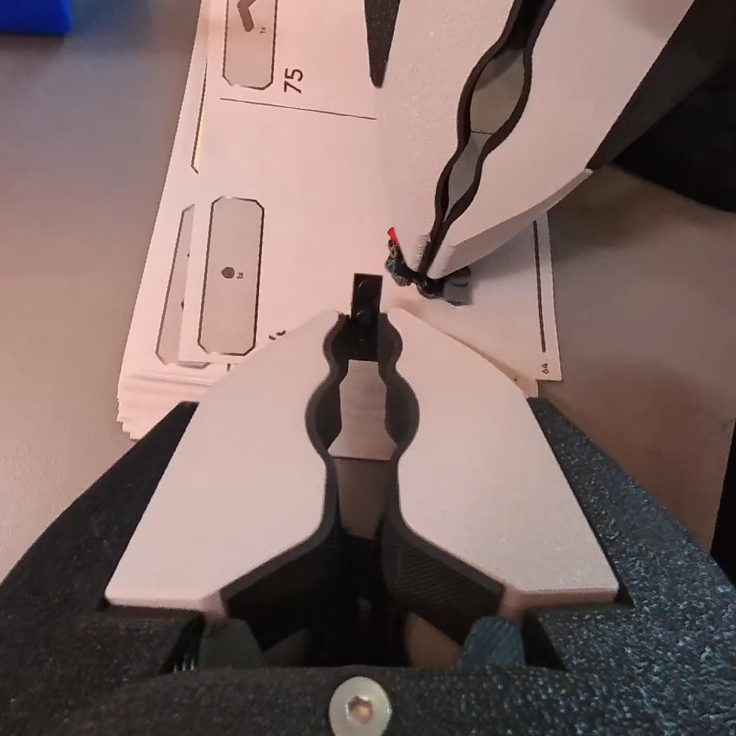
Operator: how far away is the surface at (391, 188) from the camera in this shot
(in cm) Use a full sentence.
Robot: The z-distance from the camera to the surface at (391, 188) is 14.8 centimetres.
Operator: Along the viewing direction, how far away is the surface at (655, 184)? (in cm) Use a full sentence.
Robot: From where the picture was taken, the surface at (655, 184) is about 21.0 centimetres away.
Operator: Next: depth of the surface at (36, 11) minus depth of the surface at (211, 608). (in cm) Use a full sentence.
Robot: The difference in camera distance, the surface at (36, 11) minus the surface at (211, 608), is 9.6 centimetres.
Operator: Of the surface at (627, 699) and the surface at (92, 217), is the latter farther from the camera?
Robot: Yes.
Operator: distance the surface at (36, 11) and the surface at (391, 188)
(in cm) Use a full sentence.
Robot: The surface at (391, 188) lies at a distance from the surface at (36, 11) of about 12.9 centimetres.
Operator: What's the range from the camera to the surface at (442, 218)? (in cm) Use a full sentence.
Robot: The range from the camera to the surface at (442, 218) is 14.8 centimetres.
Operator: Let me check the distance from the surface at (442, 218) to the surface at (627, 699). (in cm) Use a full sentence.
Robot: Measured point to point, the surface at (442, 218) and the surface at (627, 699) are 12.1 centimetres apart.
